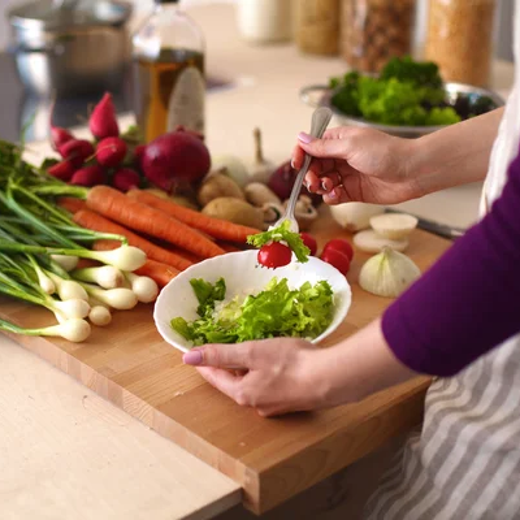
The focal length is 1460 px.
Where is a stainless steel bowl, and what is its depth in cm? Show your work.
Position in the image: (451, 99)
Edge pixels: (300, 99), (503, 104)
Size in the image = √((503 − 300)² + (104 − 99)²) = 203 px
Physical size ≈ 25.1 cm
Distance from the camera = focal length × physical size / size in the image = 1460 × 25.1 / 203 = 180.5 cm
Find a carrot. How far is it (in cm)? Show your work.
Position in the image: (148, 220)
Edge pixels: (89, 193), (222, 254)
Size in the image = √((222 − 89)² + (254 − 193)²) = 146 px
Physical size ≈ 15.1 cm
Distance from the camera = focal length × physical size / size in the image = 1460 × 15.1 / 146 = 151.0 cm
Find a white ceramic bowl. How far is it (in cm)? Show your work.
Position in the image: (242, 281)
Edge pixels: (156, 299), (343, 276)
Size in the image = √((343 − 156)² + (299 − 276)²) = 188 px
Physical size ≈ 17.9 cm
Distance from the camera = focal length × physical size / size in the image = 1460 × 17.9 / 188 = 139.0 cm
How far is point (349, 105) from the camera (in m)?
1.798
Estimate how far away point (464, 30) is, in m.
1.966
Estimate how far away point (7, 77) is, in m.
2.266
